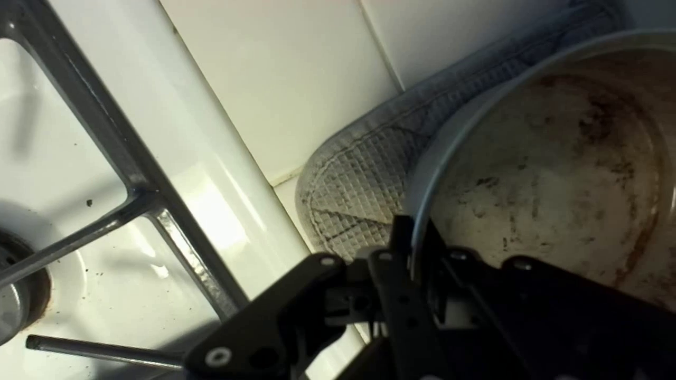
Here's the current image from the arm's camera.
Query: Guess how far pixel (5, 18) is from the lens. Report lengths in centimeters.
Result: roughly 16.6 centimetres
Query: Verify: pixel (94, 193) has smaller depth from the camera than pixel (469, 83). Return a boolean.
Result: false
Query: How far away does the quilted pot holder at pixel (354, 200) sit from the point where this was shot in centimeters?
Result: roughly 19.7 centimetres
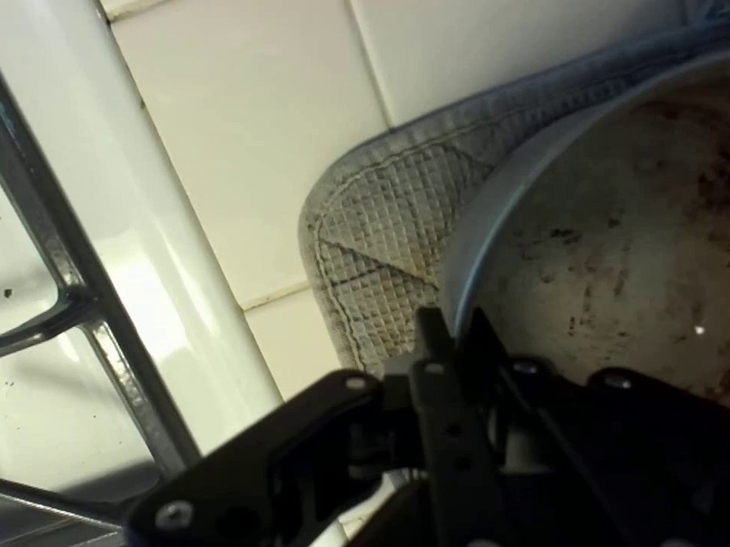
Query: Guess how far the potholder at pixel (387, 219) is from the lens. Report lengths in centimeters.
Result: roughly 21.1 centimetres
Query: How far away does the pot at pixel (668, 251) sit from the point where this was shot in centimeters?
Result: roughly 22.0 centimetres
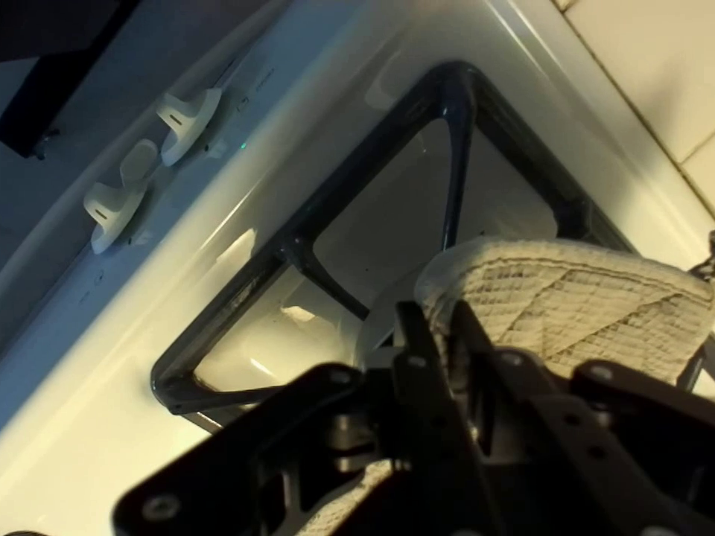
Query: Guess how far pixel (124, 68) is from the lens. Report lengths in centimeters.
Result: roughly 102.8 centimetres
Query: How far away does pixel (675, 407) sit from the point where this was shot in centimeters?
Result: roughly 11.0 centimetres
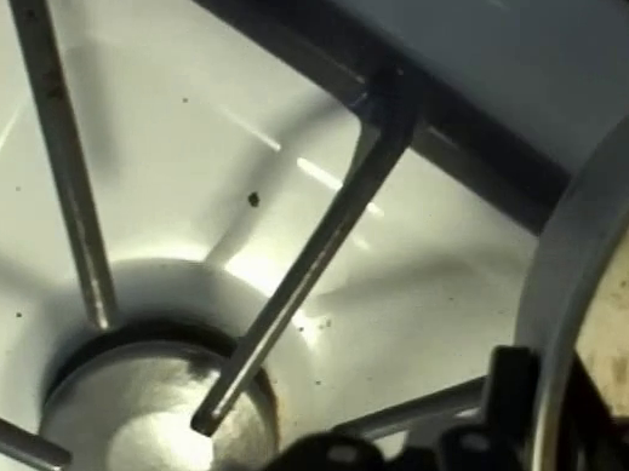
Query: Guess how far pixel (170, 194) is from the lens. Report lengths in centimeters.
Result: roughly 26.5 centimetres
Query: How far away does pixel (49, 185) sit from the point where this was shot in centimeters?
Result: roughly 26.0 centimetres
